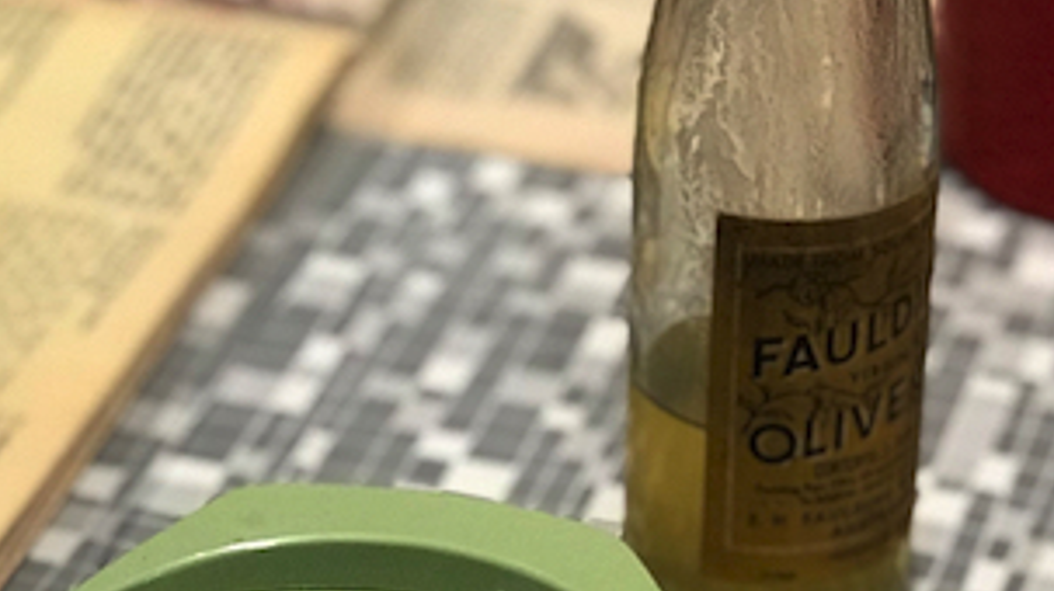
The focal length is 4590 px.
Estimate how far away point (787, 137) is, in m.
0.723
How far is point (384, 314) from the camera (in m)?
0.848
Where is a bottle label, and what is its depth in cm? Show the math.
Pixel: (815, 387)
Endpoints: (780, 575), (850, 217)
Apparent size = √((850 − 780)² + (575 − 217)²) = 365 px
Physical size ≈ 5.7 cm
Depth = focal length × physical size / apparent size = 4590 × 5.7 / 365 = 71.7 cm
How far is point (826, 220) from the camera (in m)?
0.704
